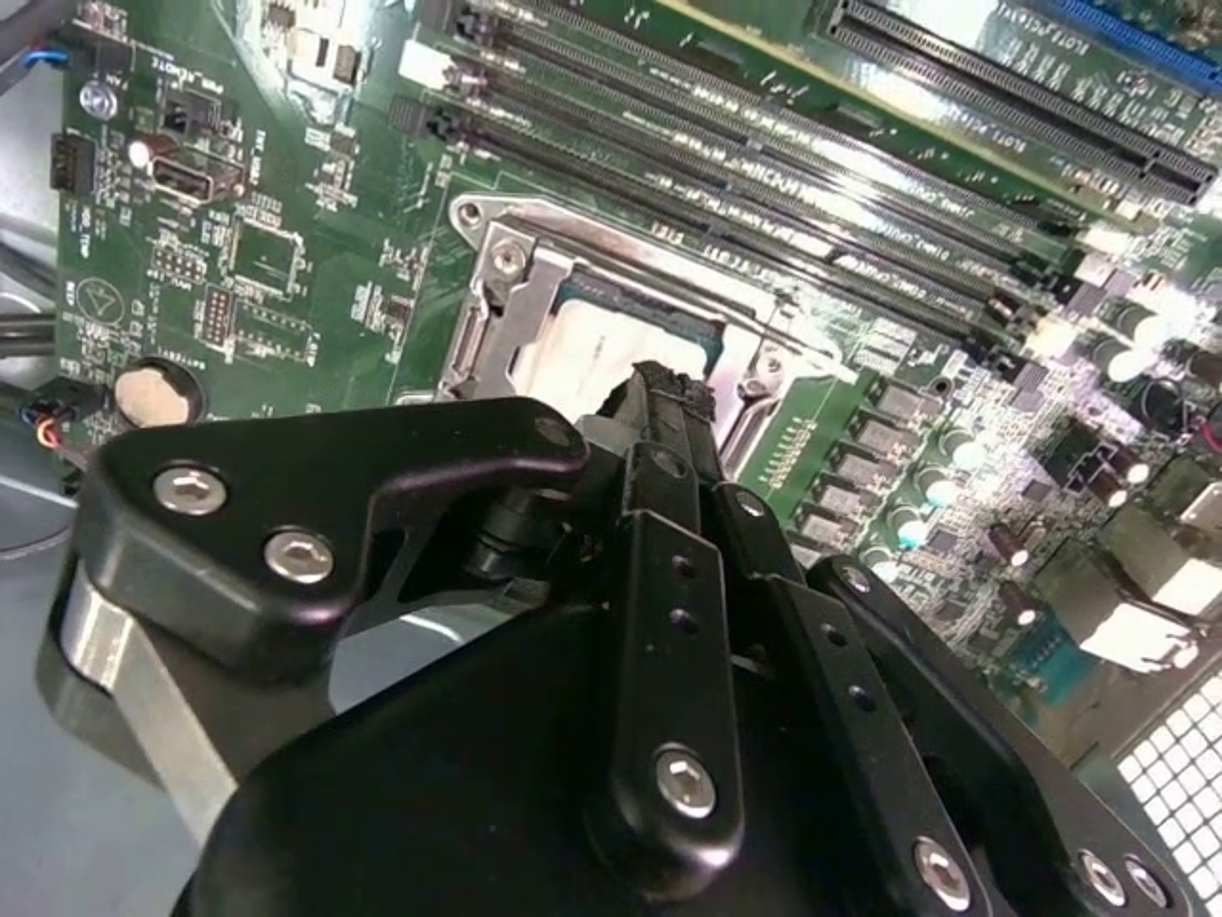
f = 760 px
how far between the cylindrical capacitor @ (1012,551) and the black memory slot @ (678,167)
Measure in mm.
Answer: 135 millimetres
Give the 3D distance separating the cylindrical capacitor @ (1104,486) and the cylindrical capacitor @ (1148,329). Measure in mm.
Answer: 42 millimetres
